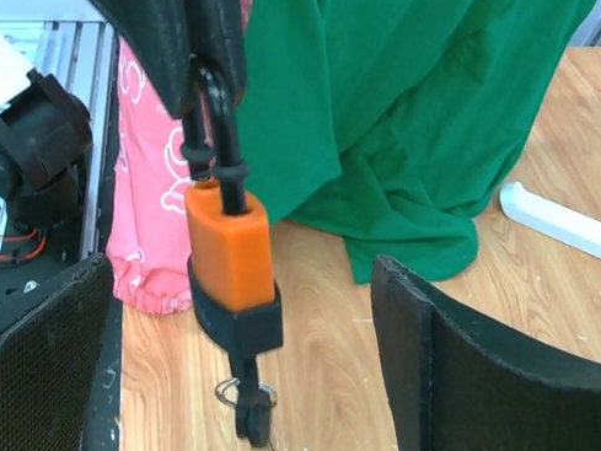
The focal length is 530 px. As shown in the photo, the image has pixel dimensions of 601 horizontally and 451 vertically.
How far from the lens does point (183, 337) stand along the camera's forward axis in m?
0.45

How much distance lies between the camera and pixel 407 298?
4.35 inches

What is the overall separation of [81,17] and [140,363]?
0.49 meters

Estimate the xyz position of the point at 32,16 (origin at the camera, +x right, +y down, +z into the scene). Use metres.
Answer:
(-0.350, -0.273, 0.651)

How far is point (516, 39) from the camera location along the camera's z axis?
0.50 meters

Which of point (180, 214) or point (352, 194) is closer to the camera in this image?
point (180, 214)

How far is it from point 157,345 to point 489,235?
0.35 metres

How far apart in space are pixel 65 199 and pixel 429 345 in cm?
43.5

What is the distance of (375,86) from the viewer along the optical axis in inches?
18.22

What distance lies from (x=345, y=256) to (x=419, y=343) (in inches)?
16.49

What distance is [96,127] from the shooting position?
56.8cm

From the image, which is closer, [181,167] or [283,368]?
[181,167]

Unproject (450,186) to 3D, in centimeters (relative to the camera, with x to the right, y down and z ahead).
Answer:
(14.9, -4.0, 53.9)

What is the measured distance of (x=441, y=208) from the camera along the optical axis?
0.53 m

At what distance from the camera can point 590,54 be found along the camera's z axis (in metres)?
0.77

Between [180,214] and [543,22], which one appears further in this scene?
[543,22]

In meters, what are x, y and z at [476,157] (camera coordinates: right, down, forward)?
(0.176, -0.069, 0.543)

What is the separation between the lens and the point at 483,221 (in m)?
0.57

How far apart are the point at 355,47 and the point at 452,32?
13.1cm

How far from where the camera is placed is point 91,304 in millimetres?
122

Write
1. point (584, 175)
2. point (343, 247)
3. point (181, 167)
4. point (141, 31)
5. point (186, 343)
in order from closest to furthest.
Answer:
point (141, 31)
point (181, 167)
point (186, 343)
point (343, 247)
point (584, 175)

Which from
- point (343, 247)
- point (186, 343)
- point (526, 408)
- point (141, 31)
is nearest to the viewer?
point (526, 408)
